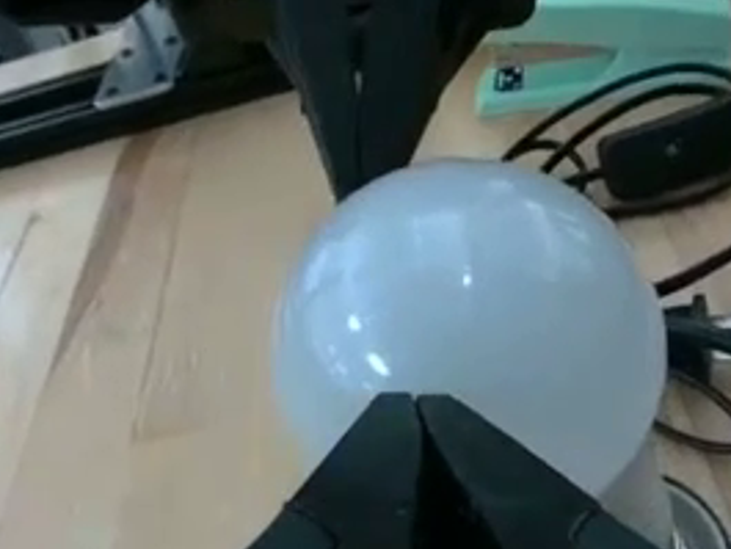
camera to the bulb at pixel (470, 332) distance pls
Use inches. 4.4 in
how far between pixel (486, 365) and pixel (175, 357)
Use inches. 10.4 in
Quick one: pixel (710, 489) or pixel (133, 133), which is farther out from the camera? Pixel (133, 133)
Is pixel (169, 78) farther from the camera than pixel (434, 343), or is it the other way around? Pixel (169, 78)
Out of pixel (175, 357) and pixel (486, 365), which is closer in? Pixel (486, 365)
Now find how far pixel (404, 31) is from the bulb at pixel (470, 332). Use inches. 2.5 in
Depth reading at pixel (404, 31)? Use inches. 6.0 in
